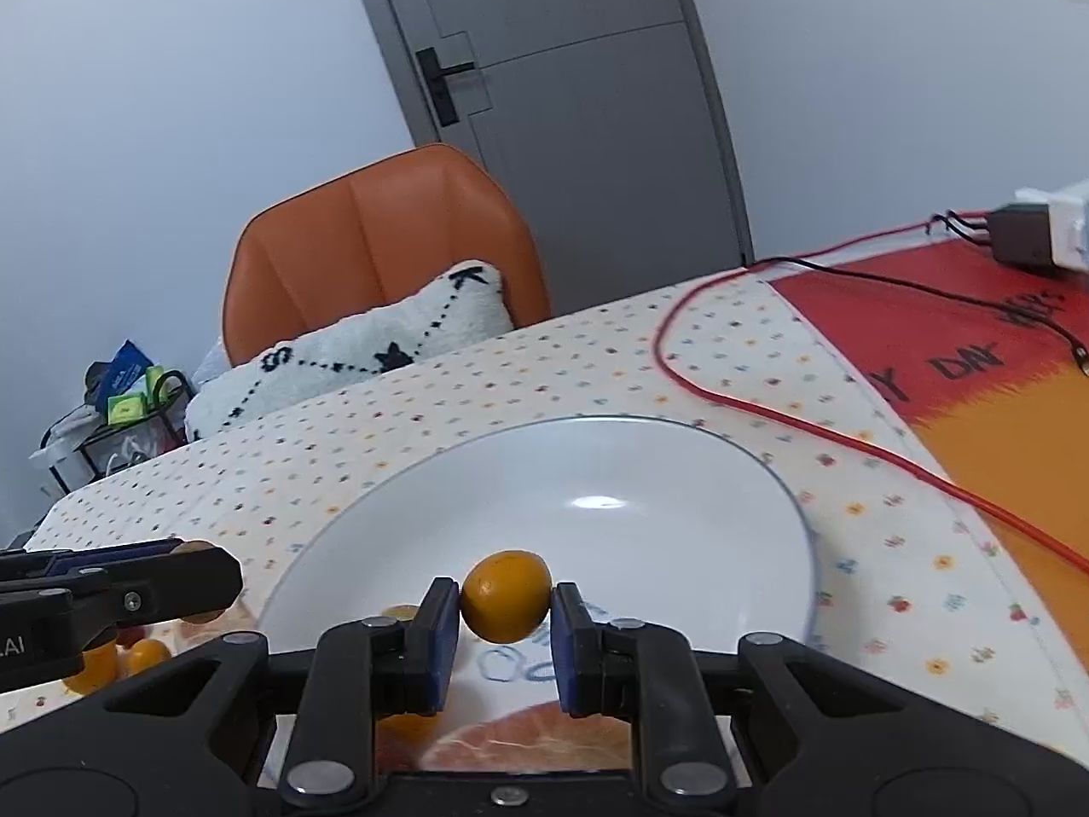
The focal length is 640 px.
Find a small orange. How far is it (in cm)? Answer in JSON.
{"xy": [507, 586], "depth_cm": 12.9}
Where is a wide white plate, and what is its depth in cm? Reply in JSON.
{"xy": [663, 520], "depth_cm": 25.4}
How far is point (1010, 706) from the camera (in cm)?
13.9
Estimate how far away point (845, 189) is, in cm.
111.6
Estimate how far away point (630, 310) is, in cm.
49.1
